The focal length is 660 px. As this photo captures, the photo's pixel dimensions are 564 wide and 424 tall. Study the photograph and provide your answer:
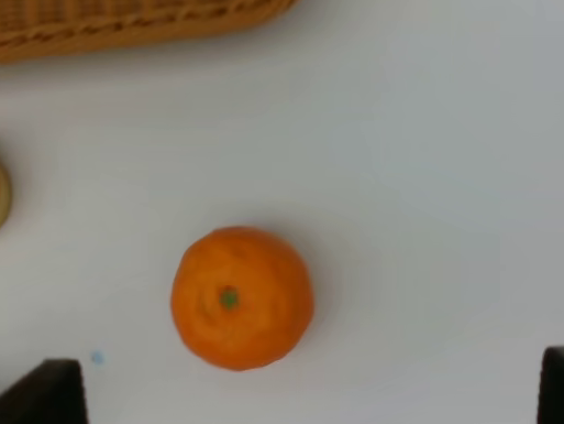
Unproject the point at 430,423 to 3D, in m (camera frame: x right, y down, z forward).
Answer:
(0.076, 0.108, 0.339)

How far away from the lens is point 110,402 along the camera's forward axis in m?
0.359

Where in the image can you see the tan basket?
(103,17)

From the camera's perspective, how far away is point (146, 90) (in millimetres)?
392

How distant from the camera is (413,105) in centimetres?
37.4

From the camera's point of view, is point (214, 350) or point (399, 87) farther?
point (399, 87)

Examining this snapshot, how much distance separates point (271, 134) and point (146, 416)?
169mm

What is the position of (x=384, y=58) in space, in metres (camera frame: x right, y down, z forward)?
(0.059, -0.088, 0.381)

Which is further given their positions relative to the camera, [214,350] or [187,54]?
[187,54]

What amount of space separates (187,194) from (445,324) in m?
0.158

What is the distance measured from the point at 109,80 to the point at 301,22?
11.9cm

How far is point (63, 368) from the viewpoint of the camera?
117 mm

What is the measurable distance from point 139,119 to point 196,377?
0.494 feet

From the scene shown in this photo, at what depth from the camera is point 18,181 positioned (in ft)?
1.273

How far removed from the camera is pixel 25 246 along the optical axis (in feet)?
1.248

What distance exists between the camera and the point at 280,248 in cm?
32.6

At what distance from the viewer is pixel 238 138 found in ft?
1.248
